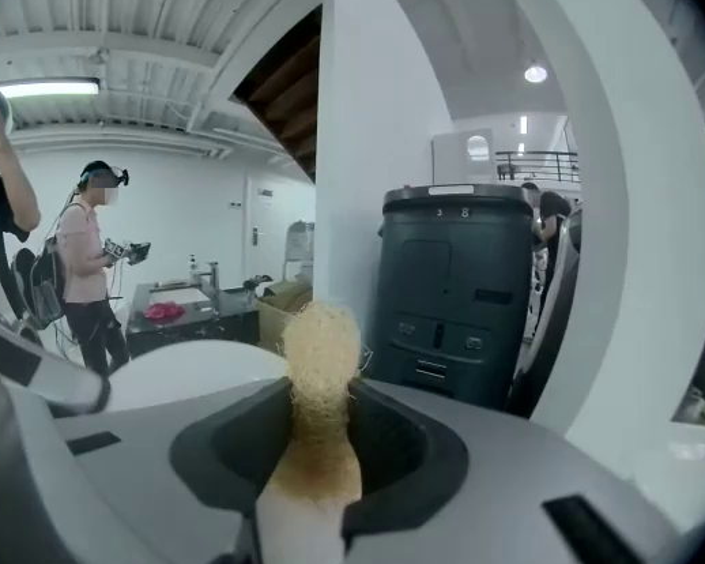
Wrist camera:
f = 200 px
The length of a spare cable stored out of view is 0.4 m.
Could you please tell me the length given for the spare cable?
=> 0.4 m
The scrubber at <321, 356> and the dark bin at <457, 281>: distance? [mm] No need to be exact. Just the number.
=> 622
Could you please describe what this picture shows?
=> A gripper holds a fibrous, straw-coloured object in the foreground, while behind it are a large dark container, a counter with a tap, and a person in a pink shirt wearing a headset and backpack.
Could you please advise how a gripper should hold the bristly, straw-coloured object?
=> Grip it firmly by its smooth, pale lower end, keeping the jaws clear of the loose fibres.
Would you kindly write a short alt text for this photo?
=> Wide-angle view from a gripper holding a bristly object in a white-walled room, with people and a large dark container in the background.
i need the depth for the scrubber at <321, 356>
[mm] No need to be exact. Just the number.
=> 99
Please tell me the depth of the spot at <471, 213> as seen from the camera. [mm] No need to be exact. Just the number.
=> 574
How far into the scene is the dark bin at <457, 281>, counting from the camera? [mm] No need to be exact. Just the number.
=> 617
